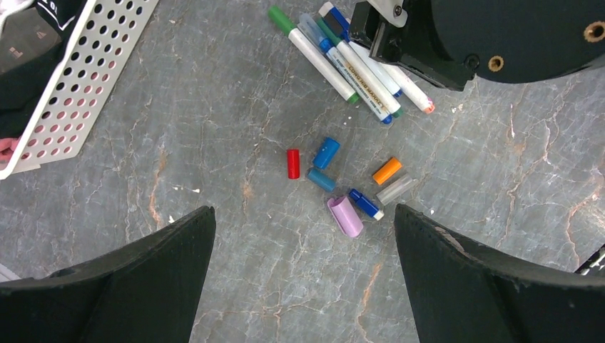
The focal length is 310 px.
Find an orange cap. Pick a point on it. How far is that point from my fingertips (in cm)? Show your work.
Where the fingertips would meet: at (303, 211), depth ≈ 14.9 cm
Orange cap: at (394, 166), depth ≈ 31.5 cm
Ahead = object depth - fingertip depth = 31.5 - 14.9 = 16.6 cm
Right of the fingertips ≈ 9.0 cm
Down from the fingertips ≈ -2.5 cm
Total distance = √(ahead² + right² + down²) = √(16.6² + 9.0² + (-2.5)²) = 19.0 cm
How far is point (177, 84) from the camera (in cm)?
32.5
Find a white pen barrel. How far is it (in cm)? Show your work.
Location: (297, 37)
Edges: (291, 31), (351, 96)
Span in the image = √((351 - 291)² + (96 - 31)²) = 88 px
True span ≈ 8.5 cm
Distance = focal length × true span / span in the image = 310 × 8.5 / 88 = 29.9 cm
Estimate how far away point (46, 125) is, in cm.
27.5
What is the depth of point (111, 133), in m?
0.339
